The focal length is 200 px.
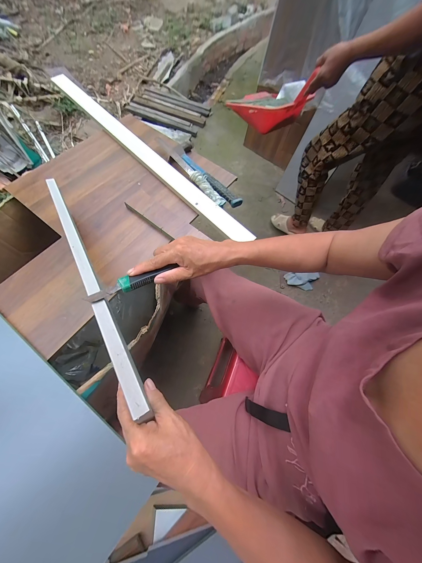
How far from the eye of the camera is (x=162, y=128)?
1.63 m

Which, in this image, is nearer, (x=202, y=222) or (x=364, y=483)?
(x=364, y=483)

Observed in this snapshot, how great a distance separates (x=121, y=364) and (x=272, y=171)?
1.78 meters

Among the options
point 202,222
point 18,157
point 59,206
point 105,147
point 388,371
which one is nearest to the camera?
point 388,371

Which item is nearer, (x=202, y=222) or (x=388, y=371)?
(x=388, y=371)

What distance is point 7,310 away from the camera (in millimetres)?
431

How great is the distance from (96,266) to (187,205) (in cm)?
27.8

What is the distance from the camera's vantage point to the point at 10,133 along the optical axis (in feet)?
4.35

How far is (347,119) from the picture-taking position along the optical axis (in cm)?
75.8

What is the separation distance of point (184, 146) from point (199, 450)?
723mm

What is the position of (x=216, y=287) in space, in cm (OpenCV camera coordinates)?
(1.4, 1.7, 55.7)

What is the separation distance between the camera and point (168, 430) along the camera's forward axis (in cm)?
22.4

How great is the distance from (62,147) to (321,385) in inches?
87.42

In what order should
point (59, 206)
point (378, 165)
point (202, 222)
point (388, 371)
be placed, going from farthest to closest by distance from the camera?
point (378, 165) > point (202, 222) > point (59, 206) > point (388, 371)

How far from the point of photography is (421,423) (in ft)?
0.48

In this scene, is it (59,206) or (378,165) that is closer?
(59,206)

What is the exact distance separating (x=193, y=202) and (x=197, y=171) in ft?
0.34

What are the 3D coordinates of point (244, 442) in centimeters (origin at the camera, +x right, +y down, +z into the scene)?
(6.0, 29.3, 37.0)

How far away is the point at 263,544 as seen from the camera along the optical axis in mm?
204

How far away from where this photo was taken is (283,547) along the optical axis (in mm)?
206

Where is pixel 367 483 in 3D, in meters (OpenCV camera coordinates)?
(0.121, 0.157, 0.158)

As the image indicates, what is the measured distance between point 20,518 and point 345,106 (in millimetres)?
1953

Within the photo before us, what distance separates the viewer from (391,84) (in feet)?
2.10
